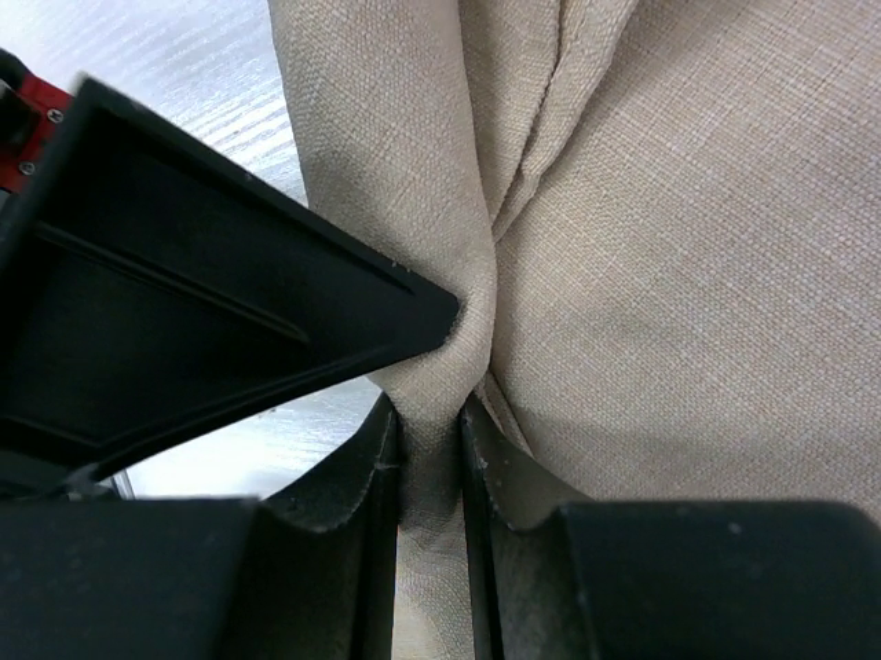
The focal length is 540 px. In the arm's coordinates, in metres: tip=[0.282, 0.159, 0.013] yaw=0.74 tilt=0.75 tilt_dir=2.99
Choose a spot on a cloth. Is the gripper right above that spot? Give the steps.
Cloth: at (638, 186)
Where the gripper would land: (449, 392)
Gap right in the image ≈ 0.048 m
Gap up in the image ≈ 0.059 m
Image right, in the arm's axes = (cos(yaw), sin(yaw)) = (cos(0.74), sin(0.74)) = (0.738, 0.674)
Image up, in the arm's axes = (-sin(yaw), cos(yaw)) = (-0.674, 0.738)
Move = gap right × image right + gap up × image up = 0.048 × (0.738, 0.674) + 0.059 × (-0.674, 0.738) = (-0.004, 0.076) m
Target = tip + move = (0.282, 0.159) + (-0.004, 0.076) = (0.278, 0.235) m
Length of the move = √((-0.004)² + 0.076²) = 0.076 m
Lined up (within 0.02 m)? 0.076 ≥ 0.02, so no
